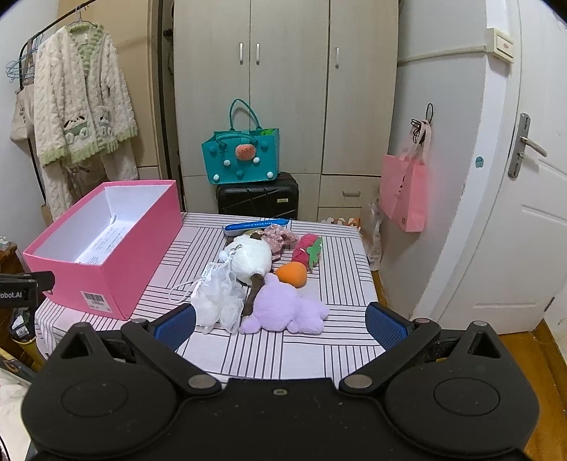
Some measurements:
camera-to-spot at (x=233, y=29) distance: 848 millimeters
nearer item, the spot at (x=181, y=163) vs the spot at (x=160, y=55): The spot at (x=160, y=55)
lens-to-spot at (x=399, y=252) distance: 1140 millimeters
